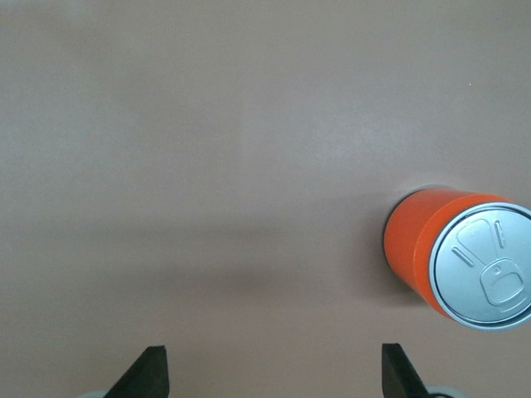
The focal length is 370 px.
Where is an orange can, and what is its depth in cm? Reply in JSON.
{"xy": [476, 252], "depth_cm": 44.4}
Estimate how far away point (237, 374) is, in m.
0.685
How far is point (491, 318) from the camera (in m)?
0.456
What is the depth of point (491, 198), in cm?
46.0
